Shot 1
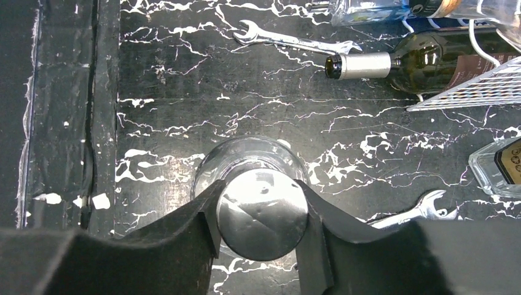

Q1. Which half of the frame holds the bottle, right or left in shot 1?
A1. right

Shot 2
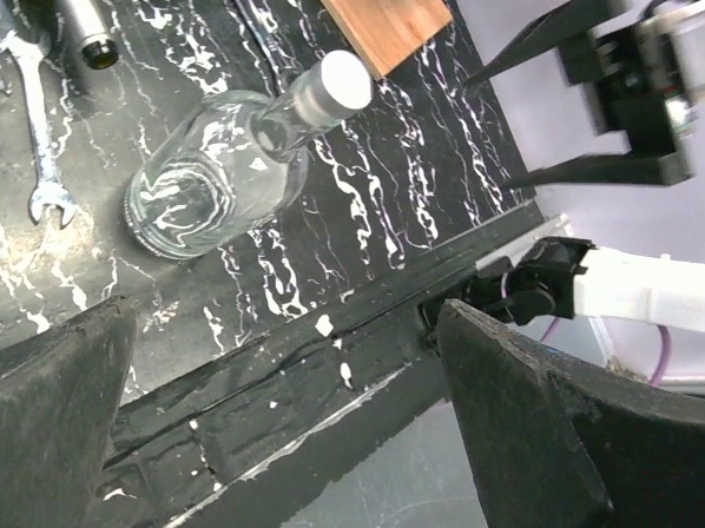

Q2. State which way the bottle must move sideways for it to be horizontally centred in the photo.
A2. right

